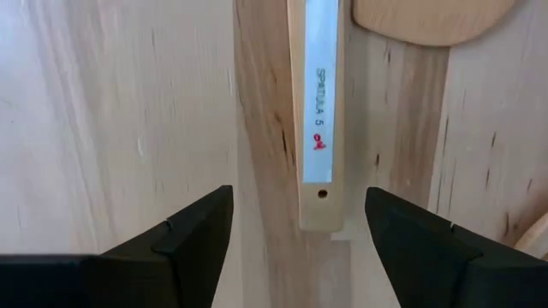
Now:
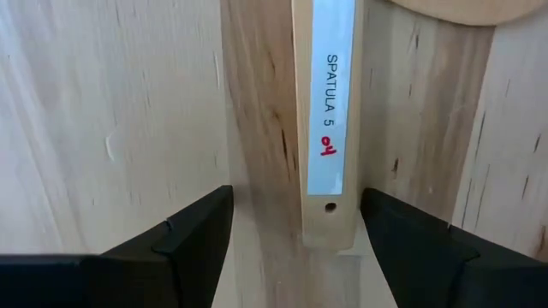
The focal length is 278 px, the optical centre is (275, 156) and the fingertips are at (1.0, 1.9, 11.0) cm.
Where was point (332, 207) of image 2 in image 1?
[324, 194]
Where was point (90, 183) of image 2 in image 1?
[122, 176]
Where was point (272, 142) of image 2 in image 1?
[274, 140]
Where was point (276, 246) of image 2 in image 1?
[277, 232]
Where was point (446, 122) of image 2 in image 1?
[417, 124]
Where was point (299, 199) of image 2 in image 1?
[296, 188]
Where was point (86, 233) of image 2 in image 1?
[116, 220]
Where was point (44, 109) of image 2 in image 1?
[90, 113]
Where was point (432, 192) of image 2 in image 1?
[410, 184]
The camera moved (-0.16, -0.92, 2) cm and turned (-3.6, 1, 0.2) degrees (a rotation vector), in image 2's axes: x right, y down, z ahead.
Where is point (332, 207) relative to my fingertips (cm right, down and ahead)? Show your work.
Same point in image 1: (324, 194)
Lens distortion: small
With the camera's turn undone = (324, 194) rotated by (3.6, -1, -0.2) degrees = (319, 176)
Parallax in y = 176 - 207 = -31 px
Pixels from centre = 176 - 156 = 20 px
Depth = (focal length * move down - pixels from centre * move ahead) / parallax = (278 * (-0.92) - 20 * 2) / (-31) = (-255.76 - 40) / (-31) = -295.76 / (-31) = 9.5 cm
Right of the camera = (x - centre x) * depth / focal length = (332 - 275) * 9.5 / 278 = 1.9 cm
Down from the camera = (y - centre y) * depth / focal length = (207 - 156) * 9.5 / 278 = 1.7 cm
From the fingertips = (right, down, depth) - fingertips = (1.9, 1.7, 9.5) - (1.0, 1.9, 11.0) = (0.9, -0.2, -1.5) cm
Between the fingers? yes
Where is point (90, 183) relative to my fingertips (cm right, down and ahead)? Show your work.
Same point in image 1: (122, 176)
Lens distortion: small
With the camera's turn undone = (122, 176) rotated by (3.6, -1, -0.2) degrees = (116, 159)
Parallax in x = 116 - 90 = 26 px
Pixels from centre = 116 - 275 = -159 px
Depth = (focal length * move right - pixels from centre * move ahead) / parallax = (278 * (-0.16) - (-159) * 2) / 26 = (-44.48 - (-318)) / 26 = 273.52 / 26 = 10.5 cm
Right of the camera = (x - centre x) * depth / focal length = (90 - 275) * 10.5 / 278 = -7.0 cm
Down from the camera = (y - centre y) * depth / focal length = (183 - 156) * 10.5 / 278 = 1.0 cm
From the fingertips = (right, down, depth) - fingertips = (-7.0, 1.0, 10.5) - (1.0, 1.9, 11.0) = (-8.0, -0.9, -0.5) cm
Between the fingers? no
